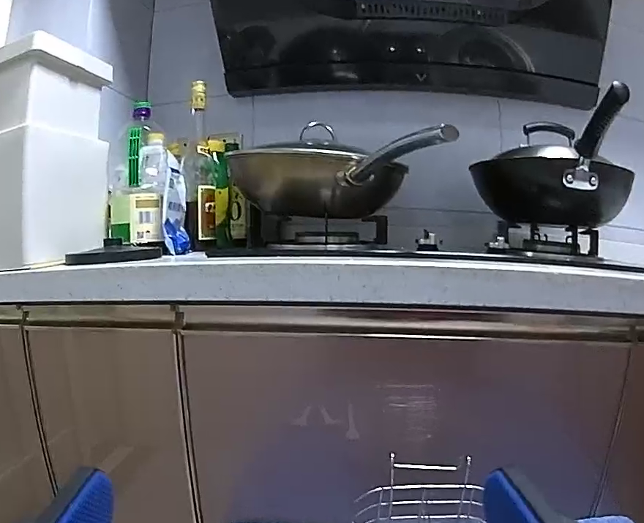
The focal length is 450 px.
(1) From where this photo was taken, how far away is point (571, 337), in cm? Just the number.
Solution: 46.6
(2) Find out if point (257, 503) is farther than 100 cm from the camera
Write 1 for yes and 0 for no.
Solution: 0
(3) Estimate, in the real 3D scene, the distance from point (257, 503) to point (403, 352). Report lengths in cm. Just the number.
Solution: 27.8
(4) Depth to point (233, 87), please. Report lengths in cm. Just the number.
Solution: 101.1
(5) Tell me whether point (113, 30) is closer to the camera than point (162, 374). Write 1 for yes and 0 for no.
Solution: 0
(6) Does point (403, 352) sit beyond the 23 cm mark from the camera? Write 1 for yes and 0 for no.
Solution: 1
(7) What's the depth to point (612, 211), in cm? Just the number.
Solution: 66.7
